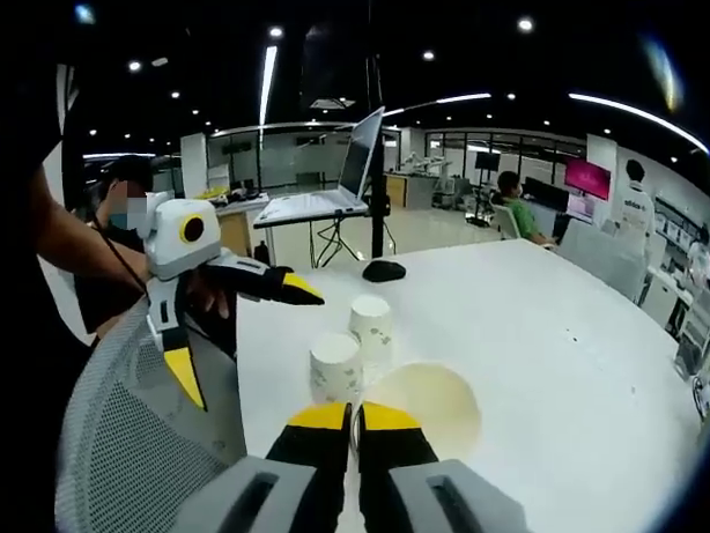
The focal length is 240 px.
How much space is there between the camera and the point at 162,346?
13.2 centimetres

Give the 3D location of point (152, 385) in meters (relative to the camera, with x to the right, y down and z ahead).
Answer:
(-0.267, 0.149, 0.206)

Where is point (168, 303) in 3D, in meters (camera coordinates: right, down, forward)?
(-0.159, 0.028, 0.161)

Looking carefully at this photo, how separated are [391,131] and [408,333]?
6.306 metres

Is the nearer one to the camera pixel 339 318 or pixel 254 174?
pixel 339 318

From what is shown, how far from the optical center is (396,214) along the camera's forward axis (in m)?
4.532

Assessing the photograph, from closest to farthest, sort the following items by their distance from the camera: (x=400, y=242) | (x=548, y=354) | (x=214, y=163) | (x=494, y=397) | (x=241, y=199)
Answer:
(x=494, y=397) → (x=548, y=354) → (x=241, y=199) → (x=400, y=242) → (x=214, y=163)

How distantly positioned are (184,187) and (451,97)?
21.074 ft

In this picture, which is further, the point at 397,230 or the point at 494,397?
the point at 397,230

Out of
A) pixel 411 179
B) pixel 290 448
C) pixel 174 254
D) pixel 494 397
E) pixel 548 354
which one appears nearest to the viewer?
pixel 290 448

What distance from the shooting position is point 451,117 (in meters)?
4.849

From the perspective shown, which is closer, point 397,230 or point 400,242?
point 400,242

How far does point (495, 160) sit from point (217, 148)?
20.790ft

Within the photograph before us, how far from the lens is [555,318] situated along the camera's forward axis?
415mm

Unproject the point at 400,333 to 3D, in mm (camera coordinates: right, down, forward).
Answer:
(77, 112, 394)

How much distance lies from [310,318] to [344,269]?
21.4 centimetres

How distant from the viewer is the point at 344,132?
5.413 m

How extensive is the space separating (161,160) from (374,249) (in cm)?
670.6

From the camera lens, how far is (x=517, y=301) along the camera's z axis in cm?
48.7

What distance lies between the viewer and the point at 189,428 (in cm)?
19.6

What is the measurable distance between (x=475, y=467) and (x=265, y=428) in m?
0.248

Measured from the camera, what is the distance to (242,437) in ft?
0.712

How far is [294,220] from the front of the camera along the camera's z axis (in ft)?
1.786
